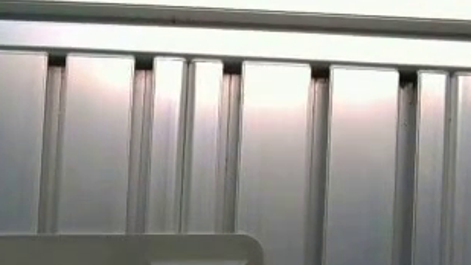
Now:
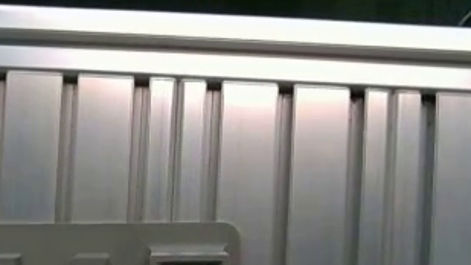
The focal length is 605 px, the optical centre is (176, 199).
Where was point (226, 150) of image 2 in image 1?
[247, 146]
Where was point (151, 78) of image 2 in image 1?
[156, 58]
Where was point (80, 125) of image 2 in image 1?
[68, 117]
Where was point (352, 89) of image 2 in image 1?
[402, 70]
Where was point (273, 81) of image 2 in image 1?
[305, 61]
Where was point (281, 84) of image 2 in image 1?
[314, 65]
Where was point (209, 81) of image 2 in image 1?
[226, 62]
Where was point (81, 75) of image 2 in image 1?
[71, 55]
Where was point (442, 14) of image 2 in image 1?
hidden
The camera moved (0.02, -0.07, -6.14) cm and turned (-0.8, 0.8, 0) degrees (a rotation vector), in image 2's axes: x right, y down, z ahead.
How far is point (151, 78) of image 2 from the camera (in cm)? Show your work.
Same point in image 1: (156, 58)
Lens distortion: small
With the camera's turn undone = (156, 58) rotated by (0.8, -0.8, 0) degrees = (147, 49)
Disparity in y = 49 − 78 = -29 px
Pixels from centre = 49 − 199 = -150 px
Depth = (focal length × move down − pixels from centre × move ahead) ÷ disparity = (605 × (-0.07) − (-150) × (-6.14)) ÷ (-29) = (-42.35 − 921) ÷ (-29) = -963.35 ÷ (-29) = 33.2 cm
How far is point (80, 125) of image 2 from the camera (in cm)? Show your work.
Same point in image 1: (68, 117)
Lens distortion: small
With the camera's turn undone = (68, 117) rotated by (0.8, -0.8, 0) degrees = (59, 108)
Disparity in x = 59 − 80 = -21 px
Pixels from centre = 59 − 176 = -117 px
Depth = (focal length × move right − pixels from centre × move ahead) ÷ disparity = (605 × 0.02 − (-117) × (-6.14)) ÷ (-21) = (12.1 − 718.38) ÷ (-21) = -706.28 ÷ (-21) = 33.6 cm
